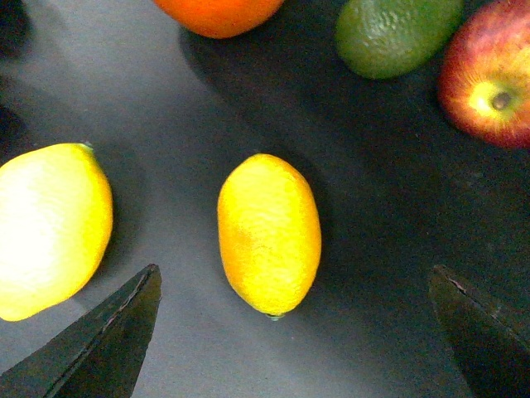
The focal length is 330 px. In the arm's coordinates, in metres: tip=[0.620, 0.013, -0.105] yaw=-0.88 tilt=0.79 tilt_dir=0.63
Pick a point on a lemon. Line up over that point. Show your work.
Lemon: pixel (270, 235)
Spot straight below the gripper: (273, 281)
Gap right in the picture ≈ -0.002 m
Gap up in the picture ≈ 0.021 m
Picture right, in the arm's axes = (cos(yaw), sin(yaw)) = (cos(-0.88), sin(-0.88)) = (0.637, -0.771)
Picture up, in the arm's axes = (-sin(yaw), cos(yaw)) = (0.771, 0.637)
Move = gap right × picture right + gap up × picture up = -0.002 × (0.637, -0.771) + 0.021 × (0.771, 0.637) = (0.015, 0.015) m
New position = tip + move = (0.620, 0.013) + (0.015, 0.015) = (0.635, 0.028) m
Length of the move = √(0.015² + 0.015²) = 0.021 m
Lined up to begin with (within 0.02 m)? 0.021 ≥ 0.02, so no
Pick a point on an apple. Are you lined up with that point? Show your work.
Apple: pixel (489, 74)
Spot straight below the gripper: (273, 281)
Gap right in the picture ≈ 0.102 m
Gap up in the picture ≈ 0.100 m
Picture right, in the arm's axes = (cos(yaw), sin(yaw)) = (cos(-0.88), sin(-0.88)) = (0.637, -0.771)
Picture up, in the arm's axes = (-sin(yaw), cos(yaw)) = (0.771, 0.637)
Move = gap right × picture right + gap up × picture up = 0.102 × (0.637, -0.771) + 0.100 × (0.771, 0.637) = (0.142, -0.015) m
New position = tip + move = (0.620, 0.013) + (0.142, -0.015) = (0.762, -0.002) m
Length of the move = √(0.142² + (-0.015)²) = 0.143 m
Lined up (within 0.02 m)? 0.143 ≥ 0.02, so no
